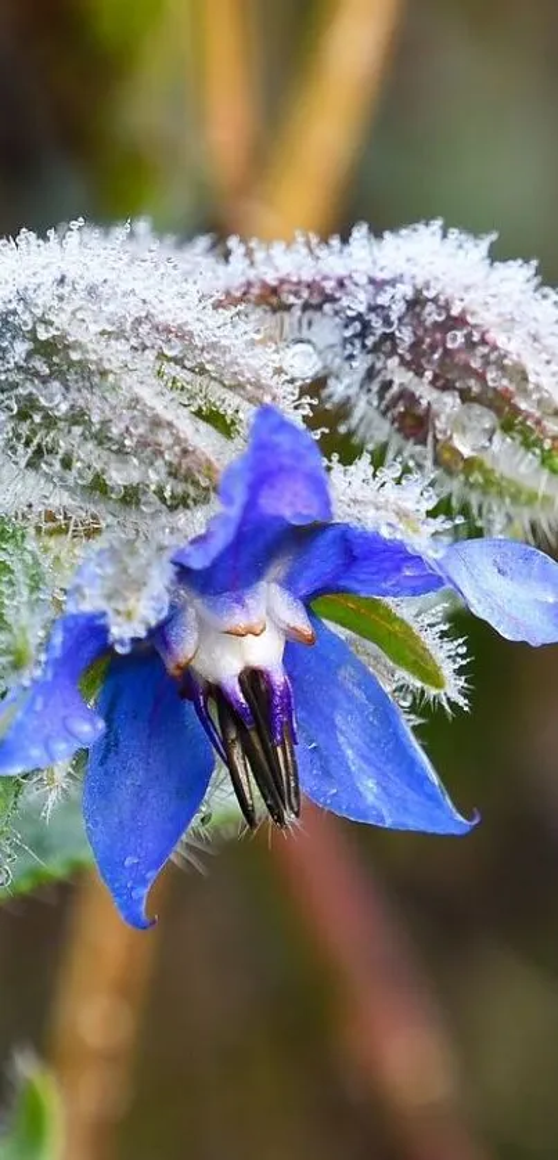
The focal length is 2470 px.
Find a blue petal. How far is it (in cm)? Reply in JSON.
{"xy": [141, 778], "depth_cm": 10.0}
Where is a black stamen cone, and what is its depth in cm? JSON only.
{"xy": [258, 753], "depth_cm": 10.0}
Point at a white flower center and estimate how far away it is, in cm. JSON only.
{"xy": [237, 652], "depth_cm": 10.1}
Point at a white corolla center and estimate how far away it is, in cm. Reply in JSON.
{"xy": [249, 636], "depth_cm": 10.1}
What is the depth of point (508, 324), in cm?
11.2
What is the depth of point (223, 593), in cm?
10.1
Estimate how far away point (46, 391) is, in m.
0.101
